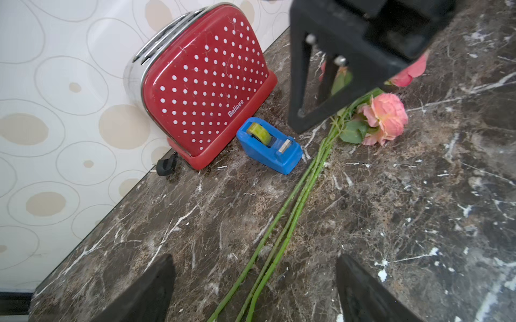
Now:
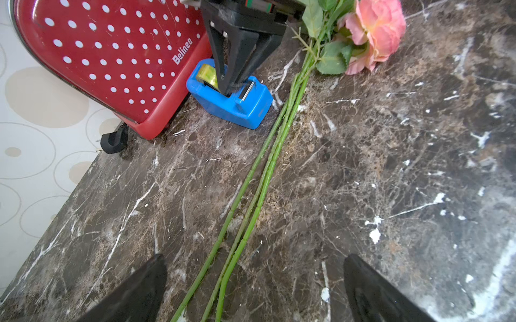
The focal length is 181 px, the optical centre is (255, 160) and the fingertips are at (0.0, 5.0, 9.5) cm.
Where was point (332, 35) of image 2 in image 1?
[353, 114]
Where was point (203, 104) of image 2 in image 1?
[246, 149]
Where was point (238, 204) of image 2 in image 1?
[269, 234]
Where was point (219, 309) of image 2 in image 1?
[248, 321]
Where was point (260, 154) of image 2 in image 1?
[291, 195]
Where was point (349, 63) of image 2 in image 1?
[365, 137]
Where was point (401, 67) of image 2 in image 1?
[405, 146]
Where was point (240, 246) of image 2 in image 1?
[269, 269]
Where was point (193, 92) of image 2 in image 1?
[241, 140]
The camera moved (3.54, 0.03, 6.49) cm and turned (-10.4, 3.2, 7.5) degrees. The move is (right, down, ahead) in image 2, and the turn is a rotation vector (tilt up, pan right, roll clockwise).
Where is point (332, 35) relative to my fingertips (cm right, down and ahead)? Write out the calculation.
Same point in image 1: (353, 114)
Lens distortion: small, but non-square pixels can throw off triangulation
Estimated depth ≈ 21.8 cm
Right of the camera ≈ 9.3 cm
Down from the camera ≈ -14.3 cm
From the fingertips = (right, down, depth) - fingertips = (9.3, -14.3, 21.8) - (0.0, 5.0, 9.5) = (9.3, -19.3, 12.3) cm
Is that point where the fingertips would close? no
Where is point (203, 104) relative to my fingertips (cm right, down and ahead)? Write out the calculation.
Same point in image 1: (246, 149)
Lens distortion: small
With the camera's turn undone = (246, 149) rotated by (10.4, -3.2, -7.5) degrees = (232, 117)
Parallax in x = 232 - 203 = 29 px
Pixels from centre = 232 - 255 = -23 px
Depth = (focal length × move right - pixels from centre × move ahead) / parallax = (181 × 3.54 - (-23) × 6.49) / 29 = (640.74 - (-149.27)) / 29 = 790.01 / 29 = 27.2 cm
Right of the camera ≈ -7.8 cm
Down from the camera ≈ -7.9 cm
From the fingertips = (right, down, depth) - fingertips = (-7.8, -7.9, 27.2) - (0.0, 5.0, 9.5) = (-7.8, -12.9, 17.7) cm
Is that point where the fingertips would close? no
